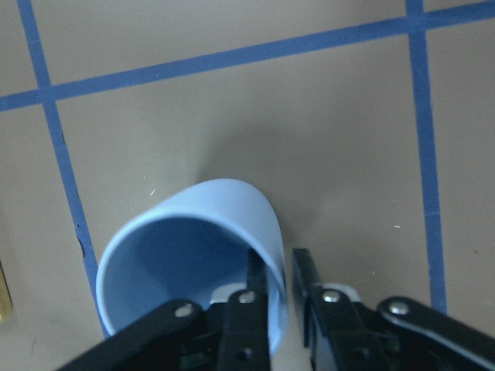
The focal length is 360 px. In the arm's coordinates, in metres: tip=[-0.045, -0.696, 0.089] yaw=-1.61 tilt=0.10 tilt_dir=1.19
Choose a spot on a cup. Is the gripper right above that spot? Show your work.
Cup: at (182, 250)
Going straight down, the gripper lands at: (280, 264)
Gap right in the picture: about -0.062 m
Gap up in the picture: about -0.011 m, after correcting for the viewing angle (in raw pixels, the point is above the landing spot)
Picture right, in the arm's axes = (cos(yaw), sin(yaw)) = (cos(-1.61), sin(-1.61)) = (-0.039, -0.999)
Picture up, in the arm's axes = (-sin(yaw), cos(yaw)) = (0.999, -0.039)
Move = gap right * picture right + gap up * picture up = -0.062 * (-0.039, -0.999) + (-0.011) * (0.999, -0.039) = (-0.009, 0.062) m
New position = tip + move = (-0.045, -0.696) + (-0.009, 0.062) = (-0.054, -0.634) m
Length of the move = sqrt((-0.009)^2 + 0.062^2) = 0.063 m
Lined up (within 0.02 m)? 0.063 >= 0.02, so no
